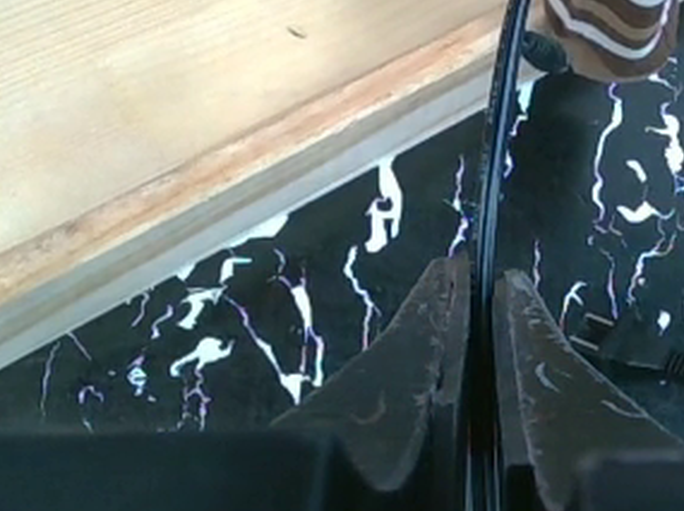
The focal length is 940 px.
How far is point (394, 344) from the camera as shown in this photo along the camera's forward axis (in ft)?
0.36

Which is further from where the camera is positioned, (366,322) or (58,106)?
(58,106)

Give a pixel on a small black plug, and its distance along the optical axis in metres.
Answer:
(654, 351), 0.366 metres

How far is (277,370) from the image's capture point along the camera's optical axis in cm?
36.5

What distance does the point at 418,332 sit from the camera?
114mm

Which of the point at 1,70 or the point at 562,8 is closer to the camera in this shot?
the point at 562,8

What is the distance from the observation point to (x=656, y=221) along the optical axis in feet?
1.27

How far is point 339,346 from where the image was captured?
14.50 inches

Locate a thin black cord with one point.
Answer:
(505, 104)

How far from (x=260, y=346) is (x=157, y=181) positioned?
0.249 ft

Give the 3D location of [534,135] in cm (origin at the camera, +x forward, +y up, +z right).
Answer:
(40.1, 5.2, 8.4)

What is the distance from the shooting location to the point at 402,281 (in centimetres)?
37.7

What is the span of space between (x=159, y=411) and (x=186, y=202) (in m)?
0.08

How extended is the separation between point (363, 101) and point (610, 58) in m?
0.09

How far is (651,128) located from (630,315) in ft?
0.29

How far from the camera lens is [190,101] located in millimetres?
398

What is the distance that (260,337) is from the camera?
0.37m

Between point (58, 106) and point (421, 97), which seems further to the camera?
point (58, 106)

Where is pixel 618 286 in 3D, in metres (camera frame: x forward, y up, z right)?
(0.376, -0.013, 0.113)
